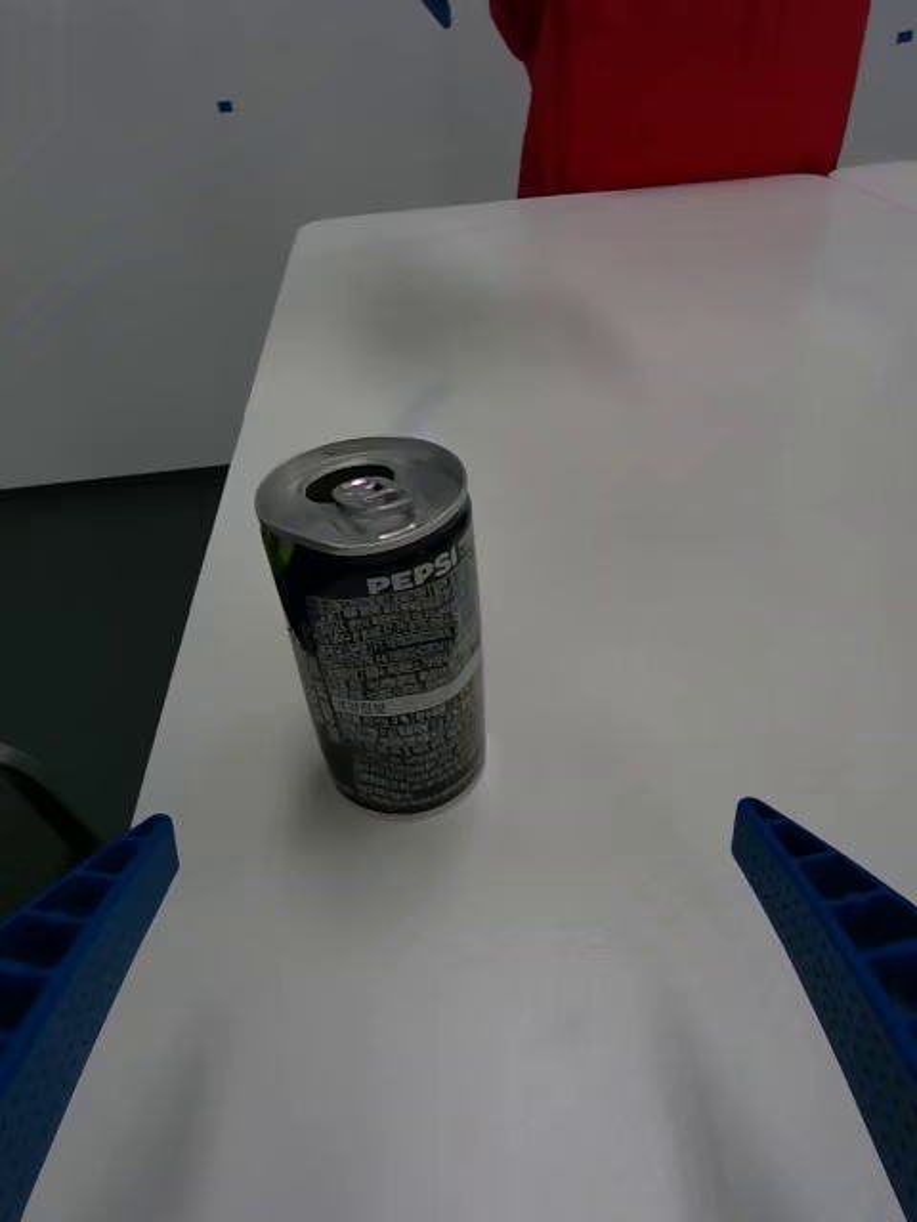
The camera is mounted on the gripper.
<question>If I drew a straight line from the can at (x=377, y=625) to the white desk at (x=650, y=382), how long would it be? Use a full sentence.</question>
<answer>Measured in 3D, the distance from the can to the white desk is 338 mm.</answer>
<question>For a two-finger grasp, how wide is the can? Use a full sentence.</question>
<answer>The span of the can from edge to edge is 49 mm.</answer>
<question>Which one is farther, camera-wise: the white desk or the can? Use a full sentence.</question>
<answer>Looking at the white desk and the can, the one further back is the white desk.</answer>
